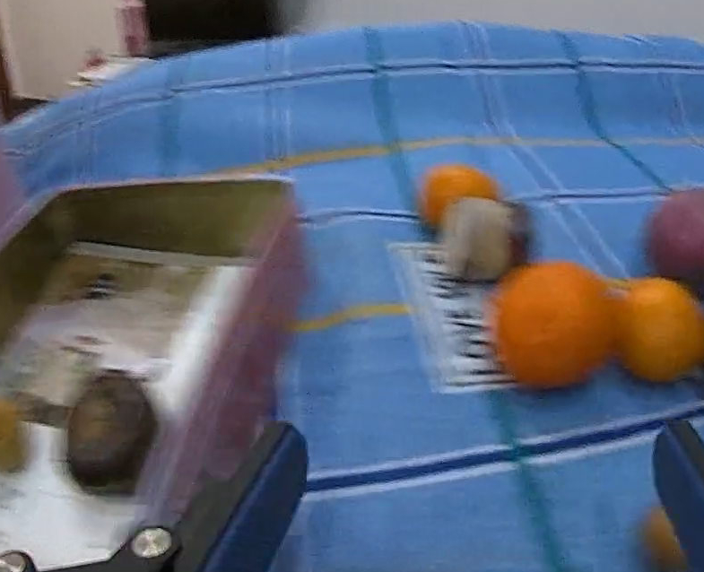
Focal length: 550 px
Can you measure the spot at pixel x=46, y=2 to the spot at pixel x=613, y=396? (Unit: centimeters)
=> Around 370.1 centimeters.
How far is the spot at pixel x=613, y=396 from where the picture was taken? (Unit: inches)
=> 7.0 inches or so.
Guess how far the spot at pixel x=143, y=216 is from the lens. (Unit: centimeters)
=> 26.4 centimeters, roughly.
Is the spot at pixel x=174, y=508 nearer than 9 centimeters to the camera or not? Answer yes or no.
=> No
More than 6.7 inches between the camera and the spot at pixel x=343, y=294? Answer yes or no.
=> Yes
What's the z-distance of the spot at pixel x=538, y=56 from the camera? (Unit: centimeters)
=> About 38.0 centimeters.
